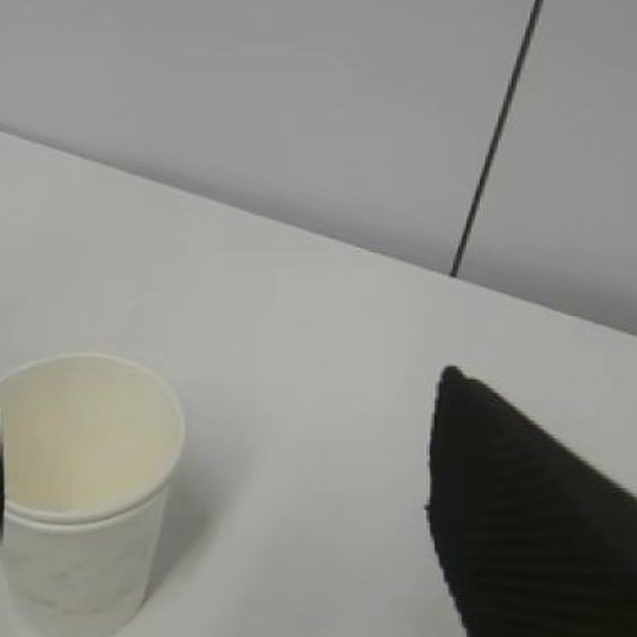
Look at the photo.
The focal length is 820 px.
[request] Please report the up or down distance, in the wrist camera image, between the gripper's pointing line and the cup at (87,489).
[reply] down 136 millimeters
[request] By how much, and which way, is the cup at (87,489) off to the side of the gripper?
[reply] left 48 millimeters
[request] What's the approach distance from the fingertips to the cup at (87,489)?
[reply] 154 millimeters
